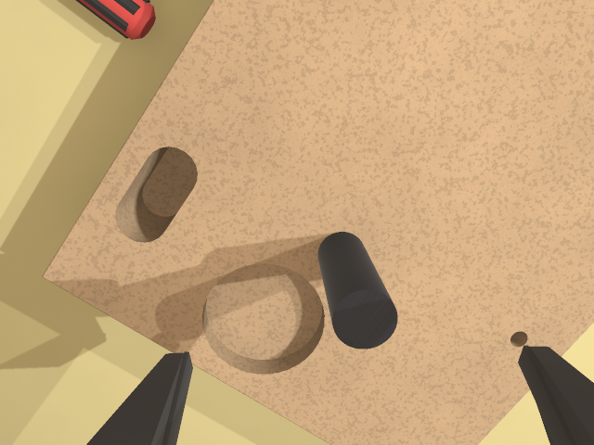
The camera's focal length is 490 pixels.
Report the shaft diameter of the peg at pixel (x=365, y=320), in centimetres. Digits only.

2.0

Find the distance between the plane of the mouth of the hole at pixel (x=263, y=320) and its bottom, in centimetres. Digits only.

1.2

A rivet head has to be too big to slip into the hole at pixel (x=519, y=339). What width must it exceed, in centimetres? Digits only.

0.8

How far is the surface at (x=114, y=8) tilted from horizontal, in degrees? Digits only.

7

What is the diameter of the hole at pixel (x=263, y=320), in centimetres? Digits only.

5.2

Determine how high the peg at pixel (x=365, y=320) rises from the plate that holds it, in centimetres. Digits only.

5.8

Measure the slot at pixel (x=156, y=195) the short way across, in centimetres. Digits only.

2.1

